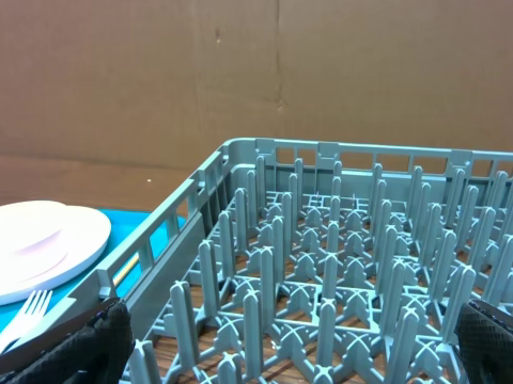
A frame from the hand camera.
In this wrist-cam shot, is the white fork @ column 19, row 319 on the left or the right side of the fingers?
Left.
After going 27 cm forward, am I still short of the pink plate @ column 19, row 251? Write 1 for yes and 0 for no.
0
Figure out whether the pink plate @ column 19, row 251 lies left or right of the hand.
Left.
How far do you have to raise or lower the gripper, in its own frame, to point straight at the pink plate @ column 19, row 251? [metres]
Down 0.124 m.
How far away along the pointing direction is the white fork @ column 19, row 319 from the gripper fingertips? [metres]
0.164 m.
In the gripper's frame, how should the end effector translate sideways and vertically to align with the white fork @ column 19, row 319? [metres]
Left 0.253 m; down 0.167 m.
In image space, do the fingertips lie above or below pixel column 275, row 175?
Below.
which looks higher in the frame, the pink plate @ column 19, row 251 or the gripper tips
The pink plate @ column 19, row 251.
